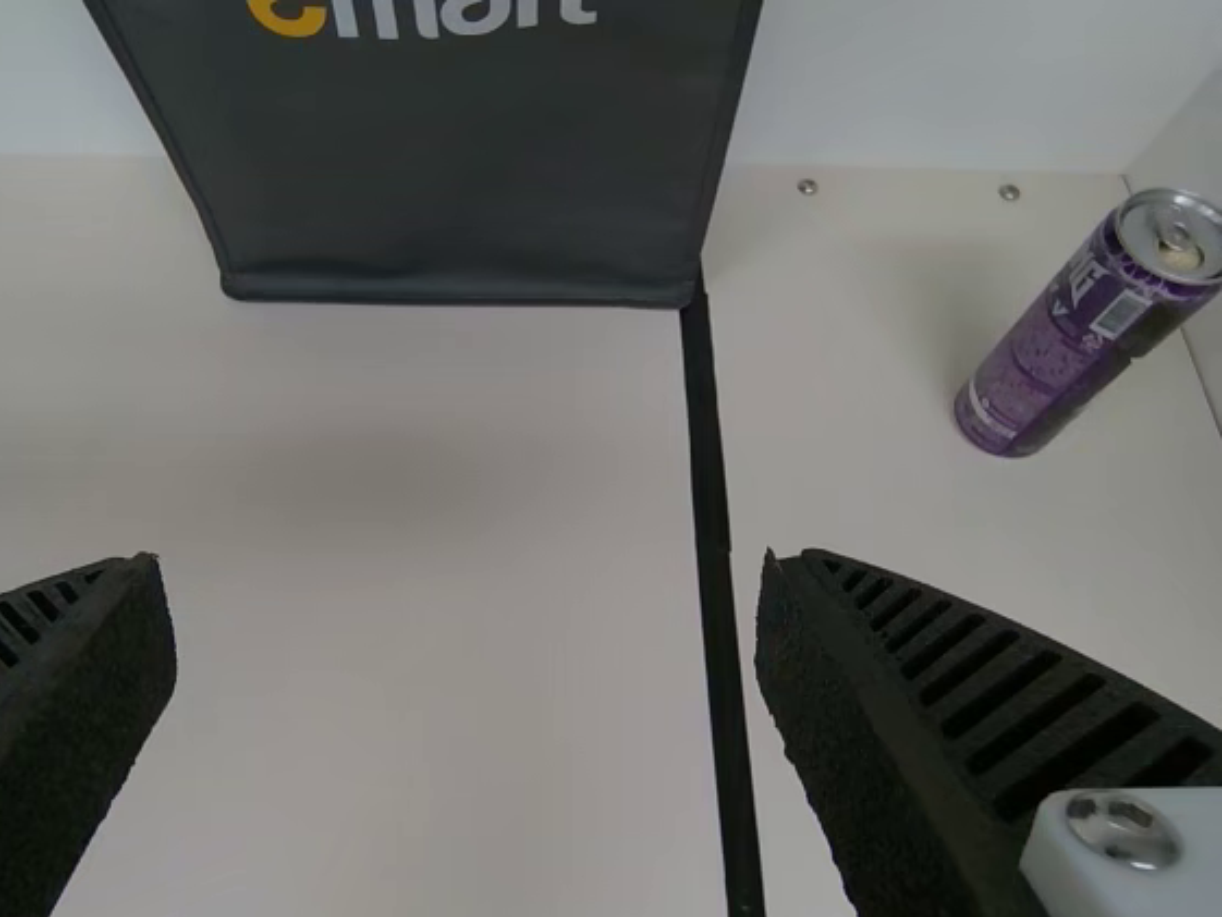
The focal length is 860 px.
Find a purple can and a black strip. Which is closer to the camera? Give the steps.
Purple can: at (1146, 271), depth ~ 36.8 cm
Black strip: at (702, 390), depth ~ 51.1 cm
Comparison: 36.8 < 51.1
Answer: purple can
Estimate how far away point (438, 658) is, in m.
0.44
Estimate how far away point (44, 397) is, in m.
0.50
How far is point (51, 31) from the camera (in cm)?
49.9
